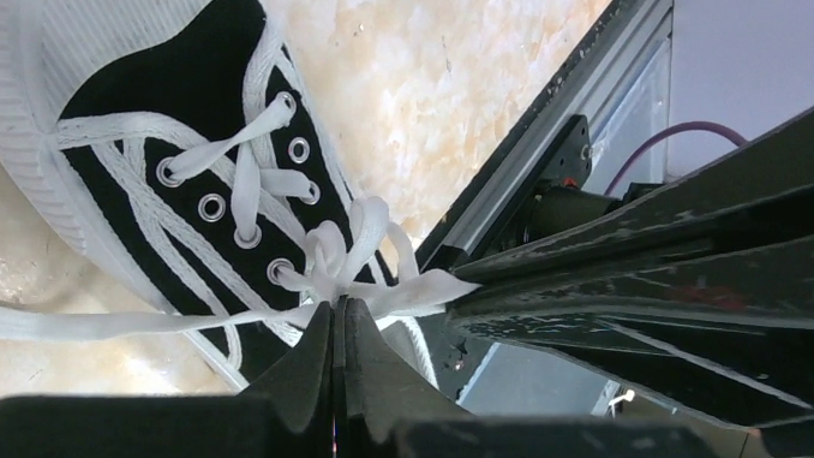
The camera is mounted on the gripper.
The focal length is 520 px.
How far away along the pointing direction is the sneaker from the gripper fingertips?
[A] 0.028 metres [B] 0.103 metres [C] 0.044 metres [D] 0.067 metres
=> [C]
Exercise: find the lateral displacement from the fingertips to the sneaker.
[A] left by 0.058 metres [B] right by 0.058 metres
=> [A]
